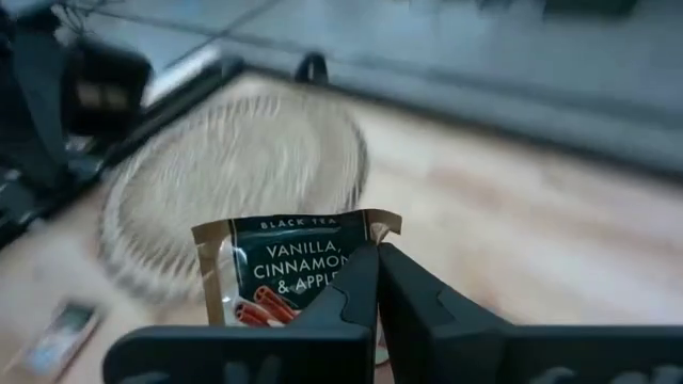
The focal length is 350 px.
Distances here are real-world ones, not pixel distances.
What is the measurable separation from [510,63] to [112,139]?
2.25 m

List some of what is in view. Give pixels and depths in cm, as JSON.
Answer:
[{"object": "brown-gold tea sachet", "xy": [283, 267], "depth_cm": 10.5}]

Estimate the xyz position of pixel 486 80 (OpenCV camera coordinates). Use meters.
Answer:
(0.812, -0.649, 1.955)

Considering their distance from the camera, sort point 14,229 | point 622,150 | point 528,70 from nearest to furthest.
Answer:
point 622,150 → point 14,229 → point 528,70

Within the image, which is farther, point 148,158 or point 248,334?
point 148,158

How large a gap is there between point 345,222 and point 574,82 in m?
2.18

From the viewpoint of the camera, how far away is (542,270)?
12.64 inches

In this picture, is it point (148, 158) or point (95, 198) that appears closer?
point (95, 198)

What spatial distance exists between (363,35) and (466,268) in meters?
2.56

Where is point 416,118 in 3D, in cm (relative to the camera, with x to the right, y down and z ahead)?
(10.6, -10.9, 49.5)

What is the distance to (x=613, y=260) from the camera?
316 millimetres

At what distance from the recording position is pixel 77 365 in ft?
1.09

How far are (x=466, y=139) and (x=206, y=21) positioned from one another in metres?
3.52

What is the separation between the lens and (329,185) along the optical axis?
1.416ft

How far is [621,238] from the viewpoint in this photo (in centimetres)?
32.9

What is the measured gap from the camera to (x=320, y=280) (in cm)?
10.3

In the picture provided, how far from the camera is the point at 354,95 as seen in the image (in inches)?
21.54

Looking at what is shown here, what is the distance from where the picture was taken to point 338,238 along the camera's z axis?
10.4 cm
